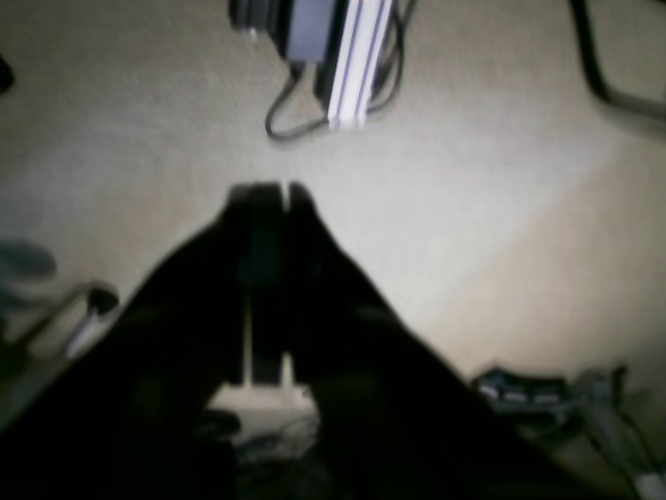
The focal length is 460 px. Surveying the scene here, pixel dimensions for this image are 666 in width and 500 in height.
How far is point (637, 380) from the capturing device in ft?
6.063

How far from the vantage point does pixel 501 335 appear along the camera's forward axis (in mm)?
1457

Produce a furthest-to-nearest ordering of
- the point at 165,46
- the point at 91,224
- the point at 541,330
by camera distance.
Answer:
the point at 541,330 > the point at 91,224 > the point at 165,46

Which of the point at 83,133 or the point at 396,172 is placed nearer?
the point at 83,133

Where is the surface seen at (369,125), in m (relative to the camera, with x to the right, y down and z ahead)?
(0.062, -0.223, 0.852)

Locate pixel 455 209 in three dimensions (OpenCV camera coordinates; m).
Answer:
(0.257, -0.086, 1.043)

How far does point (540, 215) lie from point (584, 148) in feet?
0.568

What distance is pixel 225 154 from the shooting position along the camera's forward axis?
832mm

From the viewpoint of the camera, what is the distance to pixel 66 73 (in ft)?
2.199

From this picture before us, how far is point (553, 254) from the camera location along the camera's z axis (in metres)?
1.215

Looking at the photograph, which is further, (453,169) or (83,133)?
(453,169)

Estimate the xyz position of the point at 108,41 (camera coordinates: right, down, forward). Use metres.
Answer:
(-0.333, -0.310, 0.654)

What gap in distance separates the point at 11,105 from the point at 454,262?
0.976 metres

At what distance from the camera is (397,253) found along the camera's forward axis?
1.115m

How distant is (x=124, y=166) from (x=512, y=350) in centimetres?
127.6

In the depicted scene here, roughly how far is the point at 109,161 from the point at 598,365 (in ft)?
5.502

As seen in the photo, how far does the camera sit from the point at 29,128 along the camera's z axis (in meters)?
0.718

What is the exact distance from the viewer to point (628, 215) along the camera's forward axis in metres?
1.157

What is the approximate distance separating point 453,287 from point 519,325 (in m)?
0.321

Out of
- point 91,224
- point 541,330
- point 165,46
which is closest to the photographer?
point 165,46

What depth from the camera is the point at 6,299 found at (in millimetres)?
987

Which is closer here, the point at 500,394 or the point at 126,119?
the point at 126,119

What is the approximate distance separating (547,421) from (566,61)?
141.6 centimetres
